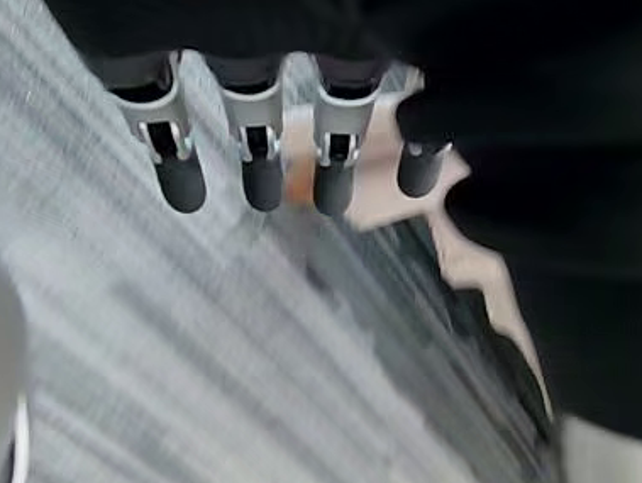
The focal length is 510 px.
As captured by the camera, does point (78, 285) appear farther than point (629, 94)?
Yes

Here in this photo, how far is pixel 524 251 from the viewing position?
0.233 feet

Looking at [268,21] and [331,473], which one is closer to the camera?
[268,21]

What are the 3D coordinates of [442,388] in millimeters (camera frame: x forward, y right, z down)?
(1037, 244, 297)

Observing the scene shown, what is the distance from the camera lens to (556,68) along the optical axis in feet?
0.185

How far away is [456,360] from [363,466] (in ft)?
0.962

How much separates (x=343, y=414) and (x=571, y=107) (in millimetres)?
869

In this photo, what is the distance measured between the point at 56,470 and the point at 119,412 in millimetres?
91

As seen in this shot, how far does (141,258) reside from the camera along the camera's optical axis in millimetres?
618

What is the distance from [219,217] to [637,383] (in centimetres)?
63.9

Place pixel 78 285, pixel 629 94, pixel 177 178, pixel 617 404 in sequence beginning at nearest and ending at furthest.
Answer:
1. pixel 629 94
2. pixel 617 404
3. pixel 177 178
4. pixel 78 285

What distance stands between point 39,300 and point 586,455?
58.9cm

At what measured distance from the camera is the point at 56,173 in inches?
21.46

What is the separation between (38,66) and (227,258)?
315 mm

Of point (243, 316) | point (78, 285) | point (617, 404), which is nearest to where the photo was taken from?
point (617, 404)

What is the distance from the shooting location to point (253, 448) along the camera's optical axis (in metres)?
0.760

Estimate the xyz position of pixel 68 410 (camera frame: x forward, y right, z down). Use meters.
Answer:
(0.580, -0.296, 0.199)

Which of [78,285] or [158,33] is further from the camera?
[78,285]

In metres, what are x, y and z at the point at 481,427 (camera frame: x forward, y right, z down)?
(1.139, 0.353, 0.411)

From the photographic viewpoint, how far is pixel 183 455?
0.688 m

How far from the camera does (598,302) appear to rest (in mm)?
69

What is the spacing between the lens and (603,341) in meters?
0.071

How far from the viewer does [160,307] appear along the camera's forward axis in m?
0.642
